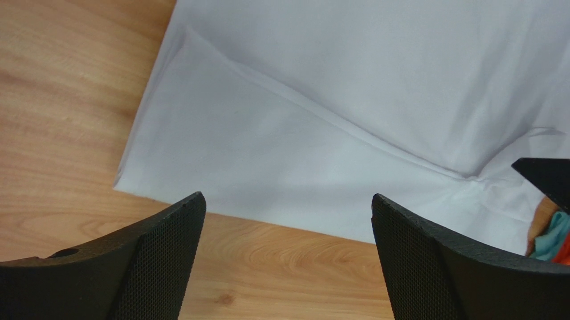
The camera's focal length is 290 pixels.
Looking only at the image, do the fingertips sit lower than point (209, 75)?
Yes
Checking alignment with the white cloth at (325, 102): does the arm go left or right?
Right
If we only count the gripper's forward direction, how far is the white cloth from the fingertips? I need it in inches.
About 4.3 inches
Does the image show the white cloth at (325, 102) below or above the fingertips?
Above
